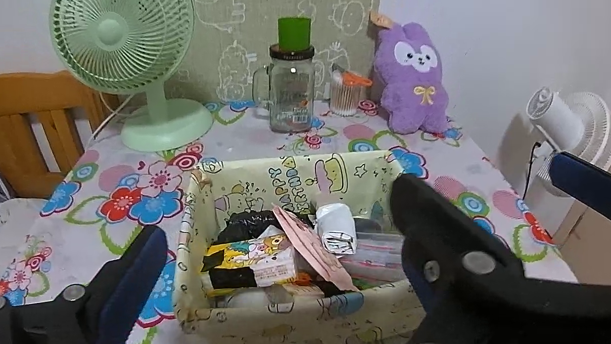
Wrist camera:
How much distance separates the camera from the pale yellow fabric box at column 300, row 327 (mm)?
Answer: About 167 mm.
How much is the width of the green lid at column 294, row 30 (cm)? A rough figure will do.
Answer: About 5 cm.
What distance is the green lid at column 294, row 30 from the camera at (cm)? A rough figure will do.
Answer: About 45 cm.
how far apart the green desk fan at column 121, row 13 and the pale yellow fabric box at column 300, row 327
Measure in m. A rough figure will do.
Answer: About 0.38 m.
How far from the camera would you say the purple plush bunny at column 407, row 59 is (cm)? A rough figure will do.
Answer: About 51 cm.
